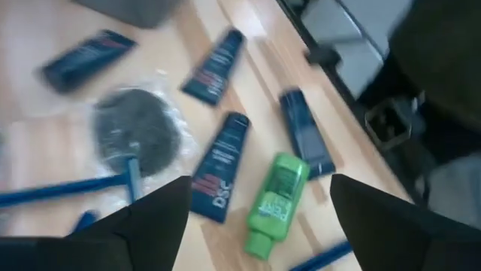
**Question:** Move the end effector until it points at the bright green mini bottle — how far in each direction, sideways and vertical?
**Answer:** 1.8 cm to the right, 7.3 cm down

